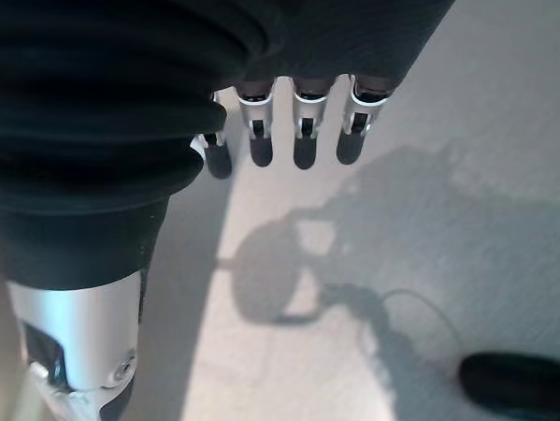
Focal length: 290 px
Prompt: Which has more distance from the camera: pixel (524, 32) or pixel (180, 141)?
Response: pixel (524, 32)

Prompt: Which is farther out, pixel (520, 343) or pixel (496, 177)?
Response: pixel (496, 177)

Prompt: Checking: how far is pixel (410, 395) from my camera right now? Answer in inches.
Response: 13.5

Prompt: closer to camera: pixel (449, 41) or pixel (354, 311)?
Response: pixel (354, 311)

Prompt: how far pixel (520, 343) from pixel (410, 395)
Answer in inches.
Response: 5.2

